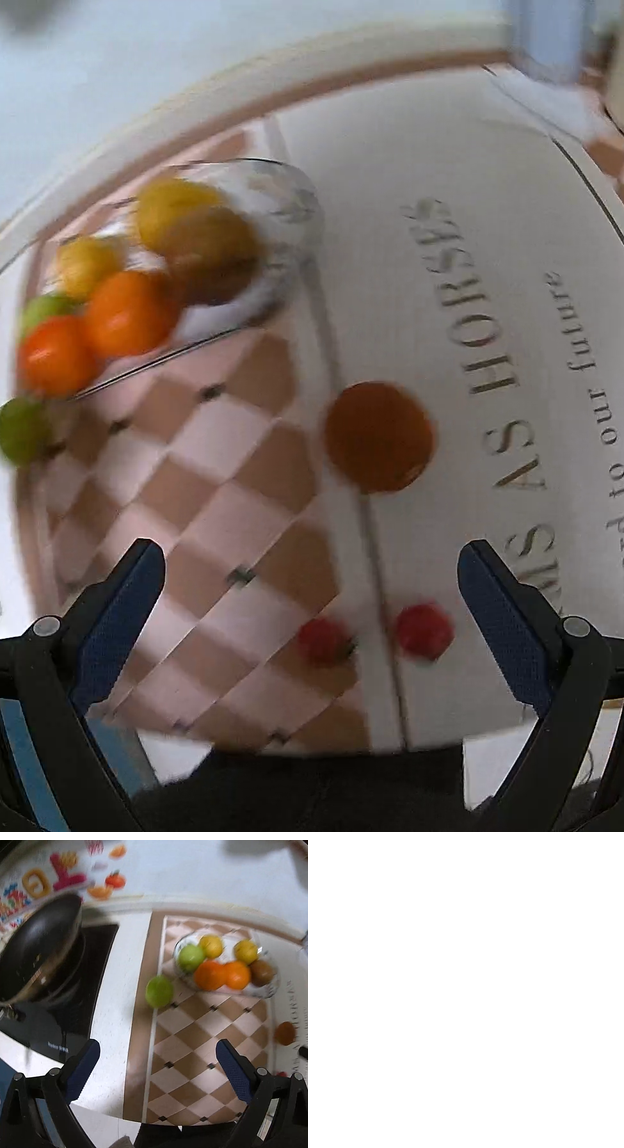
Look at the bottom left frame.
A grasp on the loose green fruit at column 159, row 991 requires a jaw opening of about 2.4 in.
